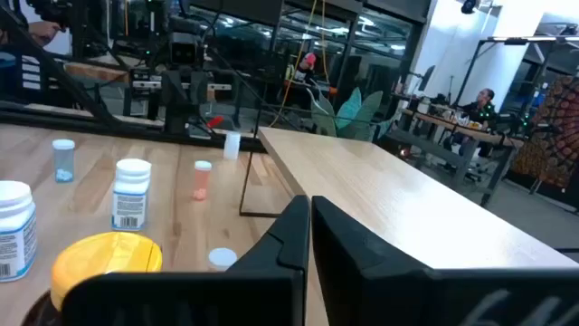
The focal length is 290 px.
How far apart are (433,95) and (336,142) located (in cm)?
478.3

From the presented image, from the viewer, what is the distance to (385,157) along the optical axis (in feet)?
1.388

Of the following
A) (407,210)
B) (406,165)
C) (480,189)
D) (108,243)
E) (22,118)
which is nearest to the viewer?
(108,243)

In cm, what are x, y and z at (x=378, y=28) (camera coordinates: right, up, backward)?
(145.1, 210.5, -464.9)

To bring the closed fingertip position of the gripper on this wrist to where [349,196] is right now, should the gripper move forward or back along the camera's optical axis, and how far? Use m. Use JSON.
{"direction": "forward", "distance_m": 0.145}

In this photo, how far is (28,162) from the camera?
0.479 meters

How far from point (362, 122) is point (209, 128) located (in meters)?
0.431

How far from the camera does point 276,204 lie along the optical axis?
53.2 cm

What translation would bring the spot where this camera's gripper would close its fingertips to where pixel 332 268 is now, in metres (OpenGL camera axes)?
(0.001, -0.009, 0.032)

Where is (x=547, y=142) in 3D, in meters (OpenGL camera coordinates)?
(3.291, 0.239, -3.683)

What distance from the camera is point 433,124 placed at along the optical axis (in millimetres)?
3824

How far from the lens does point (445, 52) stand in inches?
174.96

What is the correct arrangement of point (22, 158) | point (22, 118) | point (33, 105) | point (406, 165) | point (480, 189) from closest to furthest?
point (406, 165), point (22, 158), point (22, 118), point (33, 105), point (480, 189)

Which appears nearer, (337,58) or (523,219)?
(523,219)

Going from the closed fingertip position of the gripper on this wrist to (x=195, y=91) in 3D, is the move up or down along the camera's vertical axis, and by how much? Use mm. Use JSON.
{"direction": "up", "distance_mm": 144}

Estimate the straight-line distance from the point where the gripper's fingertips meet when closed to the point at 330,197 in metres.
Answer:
0.137

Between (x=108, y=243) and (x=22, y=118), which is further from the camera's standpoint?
(x=22, y=118)

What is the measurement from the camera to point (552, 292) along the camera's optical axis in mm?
34

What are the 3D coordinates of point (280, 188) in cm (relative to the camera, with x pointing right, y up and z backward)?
(-1.2, -5.5, -60.2)

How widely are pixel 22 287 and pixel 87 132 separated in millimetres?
474

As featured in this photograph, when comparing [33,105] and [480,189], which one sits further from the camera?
[480,189]

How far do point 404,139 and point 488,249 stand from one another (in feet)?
12.917

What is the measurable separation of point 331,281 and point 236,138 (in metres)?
0.639

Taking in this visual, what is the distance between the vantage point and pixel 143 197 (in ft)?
1.206

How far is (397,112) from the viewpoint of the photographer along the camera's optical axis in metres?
4.401

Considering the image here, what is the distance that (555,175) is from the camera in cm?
365.8

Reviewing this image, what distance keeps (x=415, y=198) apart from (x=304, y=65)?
15.991ft
